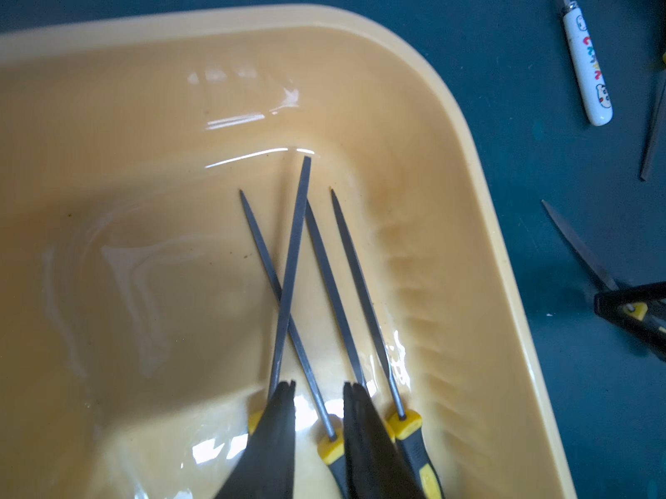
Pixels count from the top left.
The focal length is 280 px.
3D distance between the spot at pixel <556, 382> and the spot at pixel <622, 209> - 143 mm
3D distance between the spot at pixel <370, 66> and the spot at pixel <537, 173> - 169 mm
3D distance between the spot at pixel <151, 301> and the spot at pixel <538, 45> - 288 mm
the spot at pixel <151, 301> vs the spot at pixel <573, 120> nearer camera - The spot at pixel <151, 301>
estimated depth of the spot at pixel <556, 382> - 194 mm
camera-nearest of the spot at pixel <370, 66> and the spot at pixel <537, 173> - The spot at pixel <370, 66>
the spot at pixel <538, 45> depth estimate - 204 mm
the spot at pixel <622, 209> observed depth - 228 mm
